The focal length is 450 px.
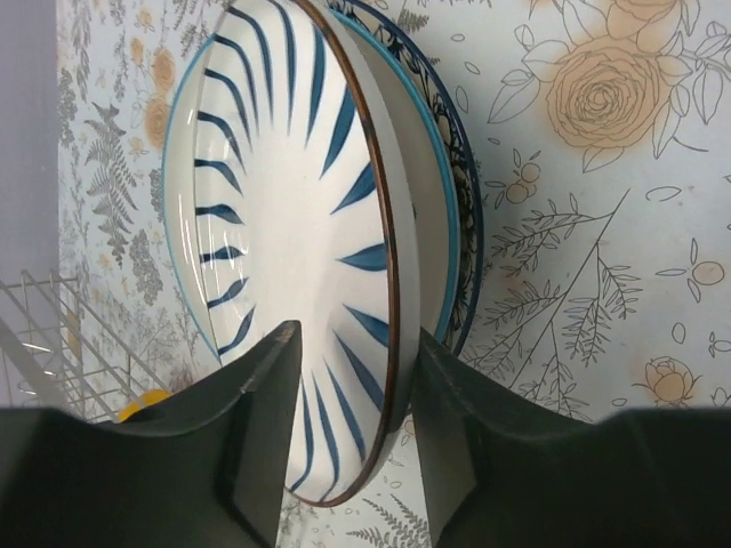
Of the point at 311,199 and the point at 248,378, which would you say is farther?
the point at 311,199

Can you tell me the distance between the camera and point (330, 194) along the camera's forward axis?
0.569ft

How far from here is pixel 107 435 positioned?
4.1 cm

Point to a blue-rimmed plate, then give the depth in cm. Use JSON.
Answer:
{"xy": [457, 228], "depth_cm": 15.8}

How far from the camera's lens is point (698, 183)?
0.159m

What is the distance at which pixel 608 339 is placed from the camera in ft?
0.622

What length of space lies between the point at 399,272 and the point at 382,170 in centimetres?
2.8

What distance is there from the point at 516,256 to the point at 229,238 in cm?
15.1

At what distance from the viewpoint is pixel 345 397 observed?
170 millimetres

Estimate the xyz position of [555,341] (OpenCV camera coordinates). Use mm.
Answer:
(91, 29, 204)

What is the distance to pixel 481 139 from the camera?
0.202 metres

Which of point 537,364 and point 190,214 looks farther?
point 190,214

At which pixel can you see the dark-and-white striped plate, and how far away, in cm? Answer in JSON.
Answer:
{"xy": [287, 228], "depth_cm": 20.5}

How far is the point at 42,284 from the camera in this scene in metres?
0.574

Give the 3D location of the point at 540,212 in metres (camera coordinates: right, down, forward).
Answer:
(0.080, -0.028, 0.194)

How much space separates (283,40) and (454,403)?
155mm

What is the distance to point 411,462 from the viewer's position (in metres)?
0.275

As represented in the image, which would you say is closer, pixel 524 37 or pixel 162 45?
pixel 524 37

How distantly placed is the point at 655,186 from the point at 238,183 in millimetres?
186
